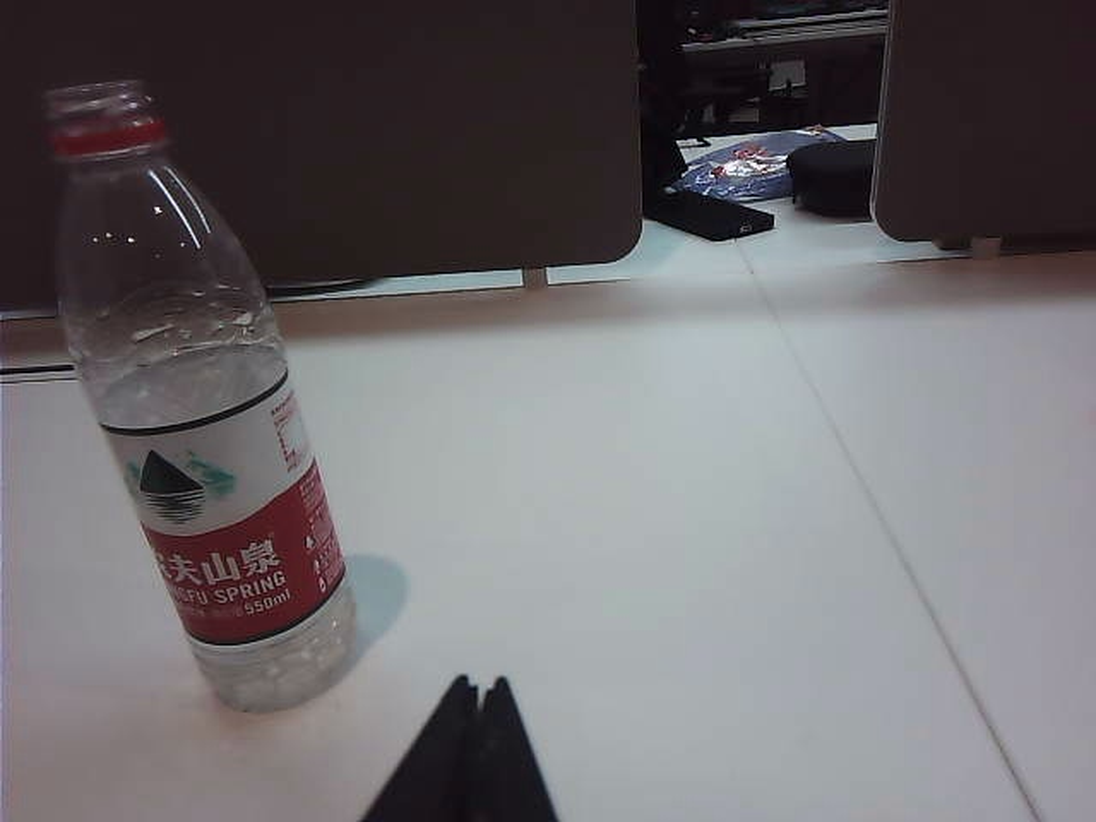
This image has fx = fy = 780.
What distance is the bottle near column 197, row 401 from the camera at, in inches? The camera is 9.6 in from the bottle near column 197, row 401.
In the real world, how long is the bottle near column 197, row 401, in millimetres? It's 224 mm long.
